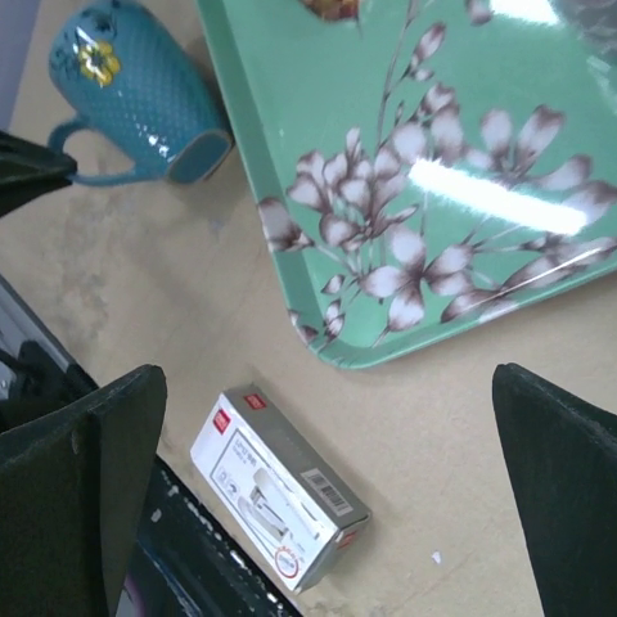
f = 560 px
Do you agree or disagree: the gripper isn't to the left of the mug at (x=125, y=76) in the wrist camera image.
agree

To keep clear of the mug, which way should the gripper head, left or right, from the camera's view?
right

